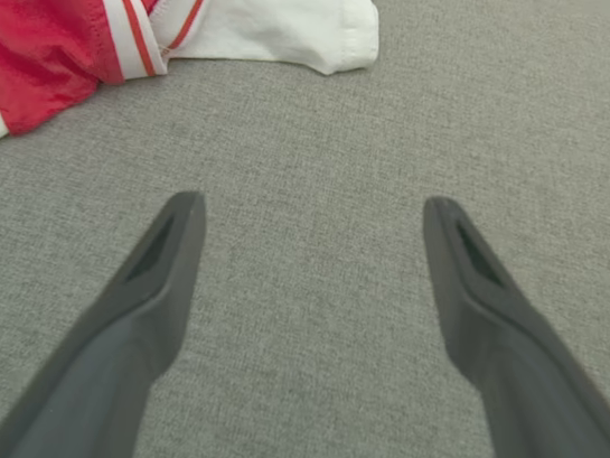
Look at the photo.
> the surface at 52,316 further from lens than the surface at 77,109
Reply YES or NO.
NO
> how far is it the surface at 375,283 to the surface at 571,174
120 mm
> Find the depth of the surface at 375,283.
207 mm
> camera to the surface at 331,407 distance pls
185 mm
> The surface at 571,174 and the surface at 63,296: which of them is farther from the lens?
the surface at 571,174
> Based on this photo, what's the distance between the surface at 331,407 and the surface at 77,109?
155 mm
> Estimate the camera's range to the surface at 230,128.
233 mm
